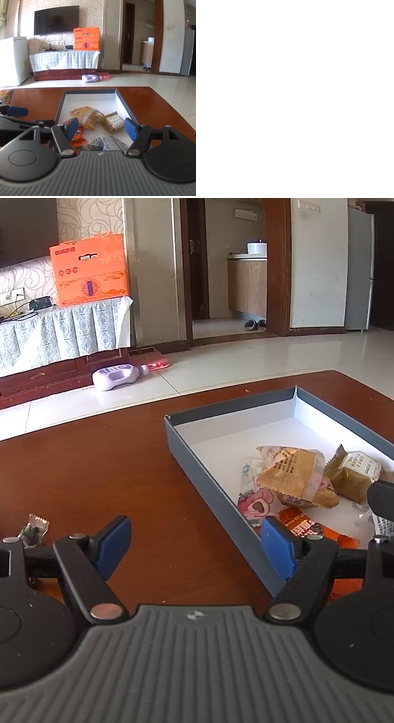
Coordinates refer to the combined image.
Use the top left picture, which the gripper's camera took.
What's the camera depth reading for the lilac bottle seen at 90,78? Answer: Roughly 1.80 m.
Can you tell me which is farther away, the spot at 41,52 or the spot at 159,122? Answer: The spot at 41,52.
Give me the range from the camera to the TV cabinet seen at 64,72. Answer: Roughly 1.87 m.
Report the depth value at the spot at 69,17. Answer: Roughly 1.68 m.
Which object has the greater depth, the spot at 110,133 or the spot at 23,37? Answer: The spot at 23,37.
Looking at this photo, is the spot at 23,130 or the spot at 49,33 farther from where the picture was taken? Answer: The spot at 49,33.
